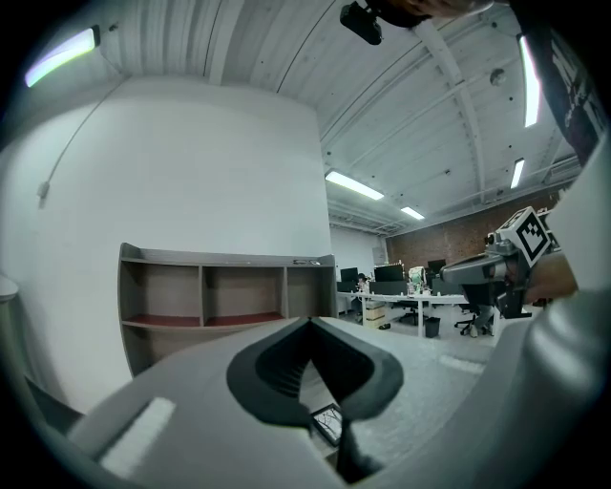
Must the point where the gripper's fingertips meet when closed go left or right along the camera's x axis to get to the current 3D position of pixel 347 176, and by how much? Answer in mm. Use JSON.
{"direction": "right", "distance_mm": 532}

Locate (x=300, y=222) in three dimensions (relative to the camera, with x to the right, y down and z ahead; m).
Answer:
(-0.037, -0.132, 0.784)

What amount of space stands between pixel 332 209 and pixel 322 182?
2498 millimetres

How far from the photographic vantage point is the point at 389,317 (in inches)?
119.00

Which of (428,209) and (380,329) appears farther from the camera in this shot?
(428,209)

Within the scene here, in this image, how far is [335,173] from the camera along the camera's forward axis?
165.5 cm

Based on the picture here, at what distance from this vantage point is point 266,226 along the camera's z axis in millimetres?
683

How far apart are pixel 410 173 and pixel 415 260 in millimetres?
3326

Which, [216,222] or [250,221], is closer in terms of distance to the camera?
[216,222]

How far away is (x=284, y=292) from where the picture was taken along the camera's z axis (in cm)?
54.4

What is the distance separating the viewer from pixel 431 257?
381.8 cm

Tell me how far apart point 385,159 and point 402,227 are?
3.756m

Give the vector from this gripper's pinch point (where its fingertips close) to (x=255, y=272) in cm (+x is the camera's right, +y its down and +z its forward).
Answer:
(-23.9, 6.6, 50.7)

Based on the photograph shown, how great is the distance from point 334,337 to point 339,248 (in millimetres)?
4185

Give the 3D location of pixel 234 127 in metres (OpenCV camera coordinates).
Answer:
(-0.452, -0.741, 0.690)

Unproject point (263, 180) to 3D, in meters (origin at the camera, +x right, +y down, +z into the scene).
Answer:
(-0.238, -0.358, 0.721)

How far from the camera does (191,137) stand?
552mm

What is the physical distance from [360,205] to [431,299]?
2.558 m

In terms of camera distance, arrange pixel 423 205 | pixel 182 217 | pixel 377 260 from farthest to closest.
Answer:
1. pixel 377 260
2. pixel 423 205
3. pixel 182 217

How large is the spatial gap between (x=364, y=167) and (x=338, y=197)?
0.922 m

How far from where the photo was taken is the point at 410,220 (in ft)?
13.870

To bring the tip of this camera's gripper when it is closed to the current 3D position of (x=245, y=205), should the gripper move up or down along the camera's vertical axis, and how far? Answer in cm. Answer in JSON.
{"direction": "up", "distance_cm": 24.8}

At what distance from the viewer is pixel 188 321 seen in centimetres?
39.4

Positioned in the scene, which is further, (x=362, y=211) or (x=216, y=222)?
(x=362, y=211)

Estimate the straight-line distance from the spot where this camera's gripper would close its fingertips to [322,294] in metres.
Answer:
0.675

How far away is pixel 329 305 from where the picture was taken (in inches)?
27.02

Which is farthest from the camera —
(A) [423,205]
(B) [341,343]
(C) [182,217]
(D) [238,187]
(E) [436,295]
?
(A) [423,205]
